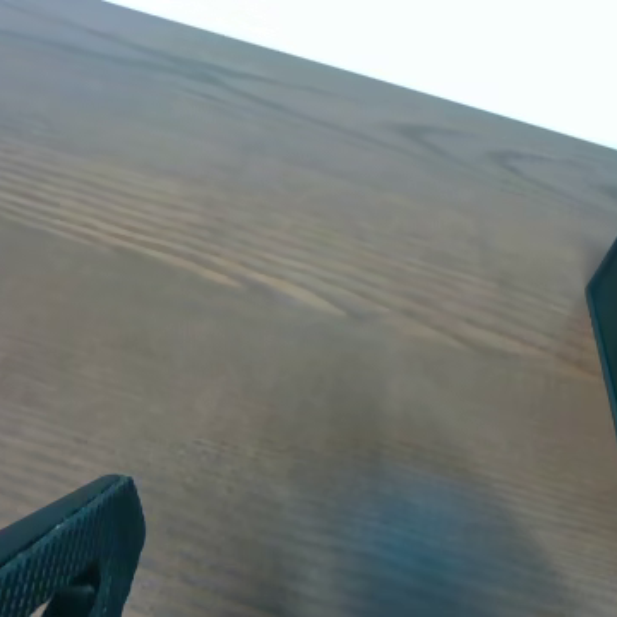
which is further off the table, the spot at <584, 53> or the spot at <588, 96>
the spot at <584, 53>
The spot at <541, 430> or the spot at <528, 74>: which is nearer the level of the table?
the spot at <541, 430>
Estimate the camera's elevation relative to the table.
about 9.0 in
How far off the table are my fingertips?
about 5.6 in
